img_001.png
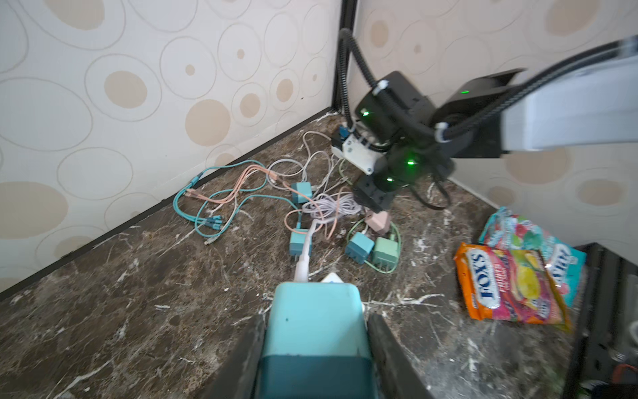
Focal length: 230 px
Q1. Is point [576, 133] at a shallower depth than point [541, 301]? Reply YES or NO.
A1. YES

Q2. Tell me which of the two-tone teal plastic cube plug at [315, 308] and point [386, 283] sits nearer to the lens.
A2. The two-tone teal plastic cube plug at [315, 308]

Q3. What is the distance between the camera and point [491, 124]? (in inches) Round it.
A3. About 8 inches

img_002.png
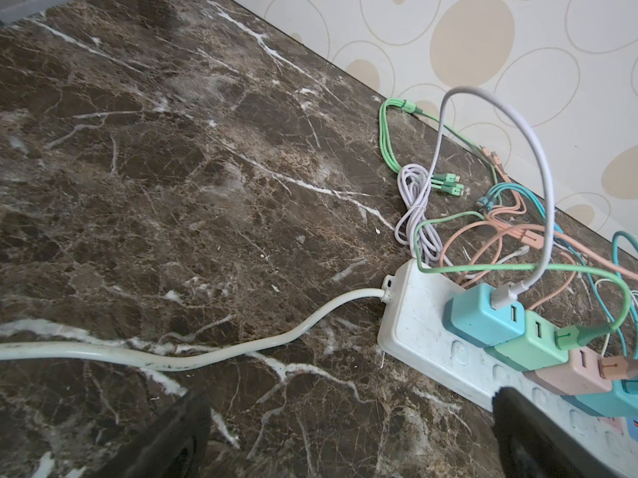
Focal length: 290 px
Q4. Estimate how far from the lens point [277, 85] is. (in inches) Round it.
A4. About 14 inches

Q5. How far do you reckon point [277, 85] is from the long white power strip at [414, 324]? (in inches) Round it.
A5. About 12 inches

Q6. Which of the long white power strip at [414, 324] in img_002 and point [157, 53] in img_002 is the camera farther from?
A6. Point [157, 53] in img_002

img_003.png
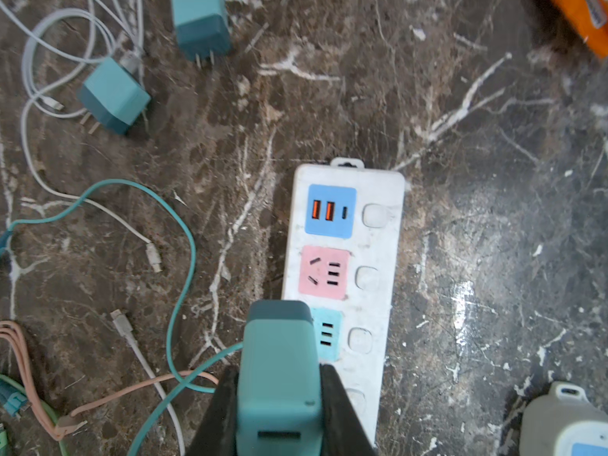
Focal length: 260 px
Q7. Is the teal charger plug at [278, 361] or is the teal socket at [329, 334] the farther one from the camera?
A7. The teal socket

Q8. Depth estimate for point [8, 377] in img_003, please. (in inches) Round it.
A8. About 9 inches

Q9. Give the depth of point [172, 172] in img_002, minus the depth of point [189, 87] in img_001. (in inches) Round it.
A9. -8 inches

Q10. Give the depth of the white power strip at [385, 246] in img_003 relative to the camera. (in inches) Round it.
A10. About 7 inches

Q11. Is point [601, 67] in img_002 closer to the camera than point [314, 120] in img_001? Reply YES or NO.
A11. YES

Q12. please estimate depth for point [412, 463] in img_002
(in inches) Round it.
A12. About 8 inches

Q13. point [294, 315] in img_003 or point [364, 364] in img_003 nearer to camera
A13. Point [294, 315] in img_003

